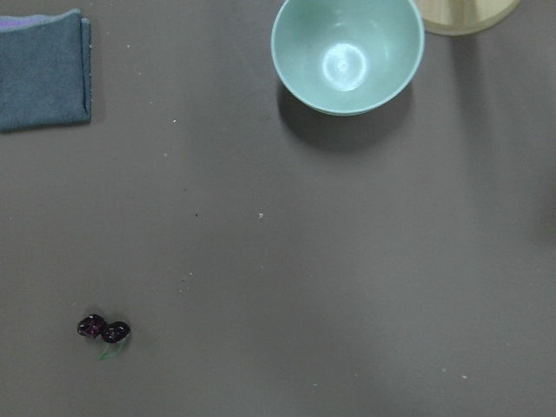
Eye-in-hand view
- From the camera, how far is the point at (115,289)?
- 41.7 cm
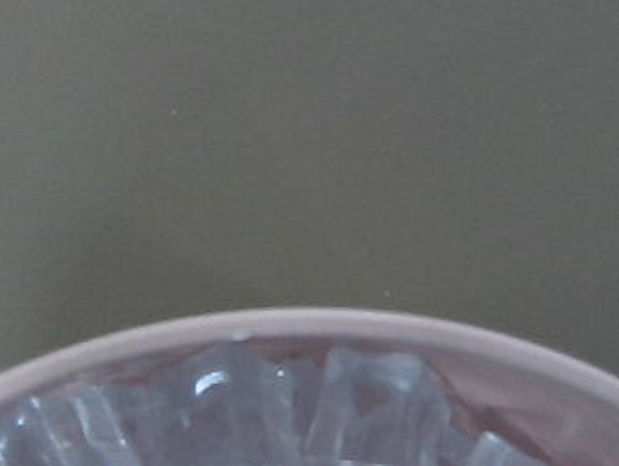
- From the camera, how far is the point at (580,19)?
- 21.7 cm
